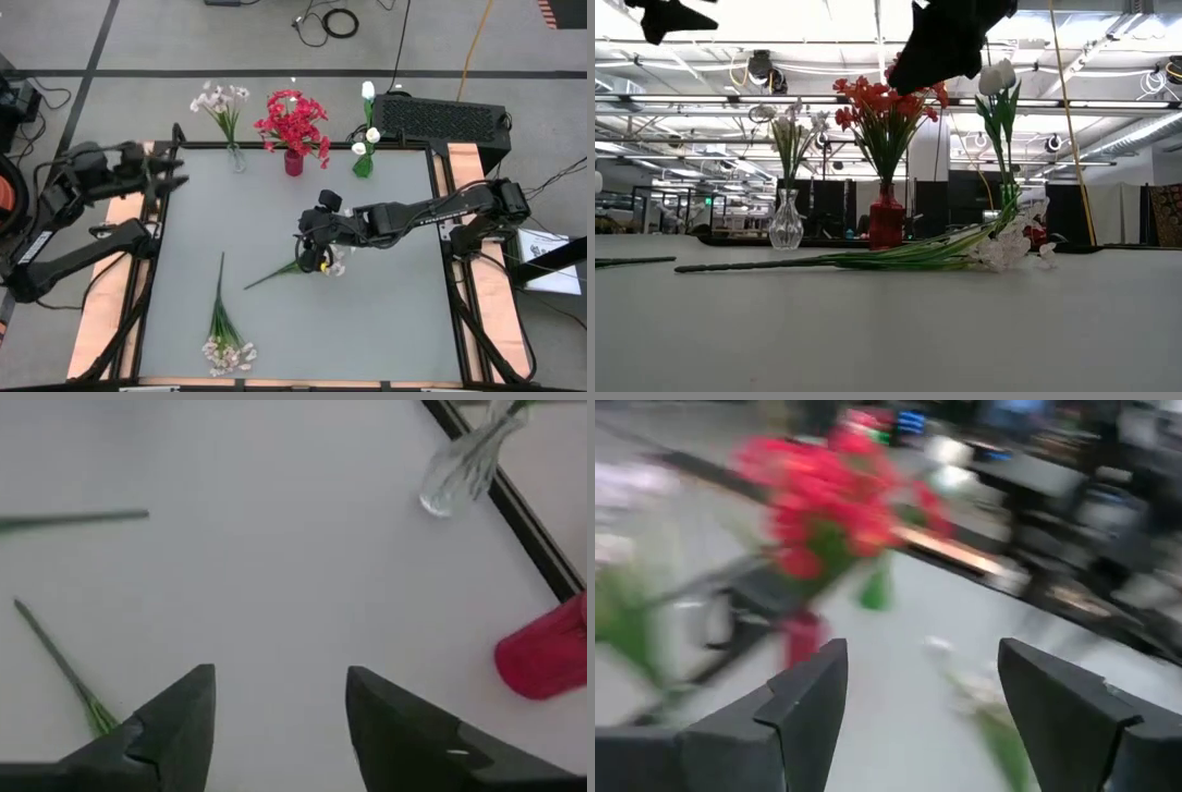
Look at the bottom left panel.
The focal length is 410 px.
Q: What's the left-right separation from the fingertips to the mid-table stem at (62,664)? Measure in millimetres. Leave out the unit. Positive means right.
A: -139
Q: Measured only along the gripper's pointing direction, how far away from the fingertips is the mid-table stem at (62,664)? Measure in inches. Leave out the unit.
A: 6.1
